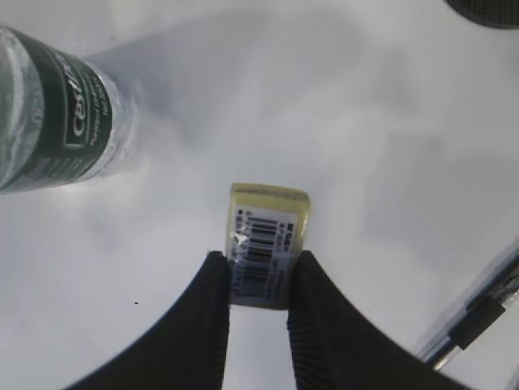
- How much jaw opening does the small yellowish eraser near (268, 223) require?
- 2.0 centimeters
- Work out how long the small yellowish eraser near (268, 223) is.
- 3.4 centimeters
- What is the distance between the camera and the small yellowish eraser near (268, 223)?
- 10.5 centimeters
